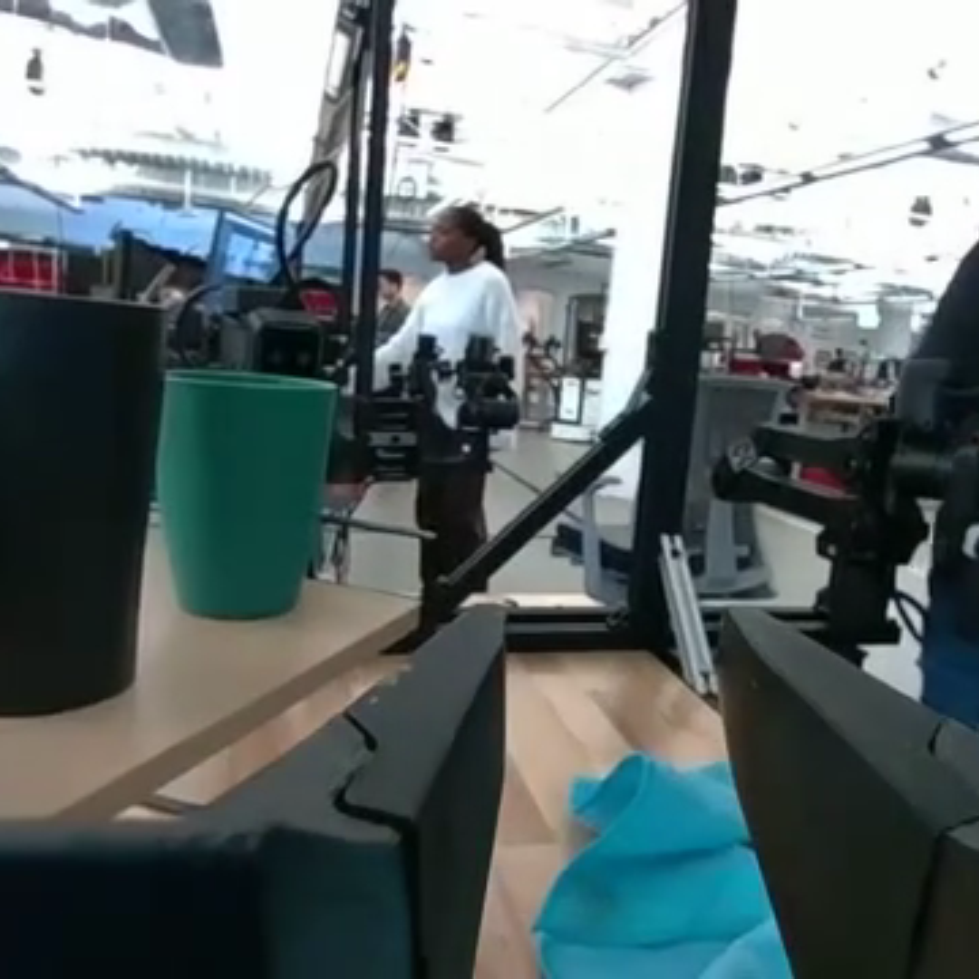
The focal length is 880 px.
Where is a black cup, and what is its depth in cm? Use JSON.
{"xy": [31, 365], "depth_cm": 24.3}
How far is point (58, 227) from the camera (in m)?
4.828
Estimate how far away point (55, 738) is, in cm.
25.8
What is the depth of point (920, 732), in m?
0.072
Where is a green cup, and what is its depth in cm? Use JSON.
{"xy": [248, 422], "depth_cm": 35.0}
